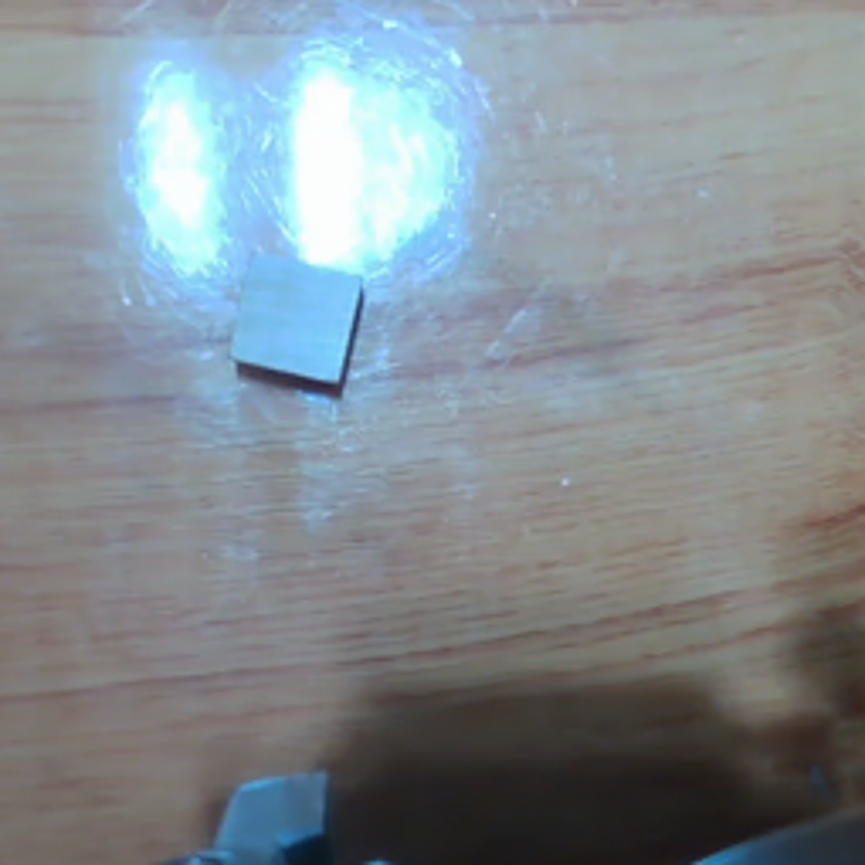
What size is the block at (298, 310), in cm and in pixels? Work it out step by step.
Real size ~ 2.9 cm
Endpoints: (283, 375), (309, 266)
Size in the image = sqrt((309 - 283)**2 + (375 - 266)**2) = 112 px
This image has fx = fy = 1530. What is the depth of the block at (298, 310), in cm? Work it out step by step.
Depth = focal length * real size / size in the image = 1530 * 2.9 / 112 = 39.6 cm
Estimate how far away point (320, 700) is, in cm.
42.8
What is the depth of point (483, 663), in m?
0.428
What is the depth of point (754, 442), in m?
0.426
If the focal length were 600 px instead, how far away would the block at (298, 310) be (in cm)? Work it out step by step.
Depth = focal length * real size / size in the image = 600 * 2.9 / 112 = 15.5 cm
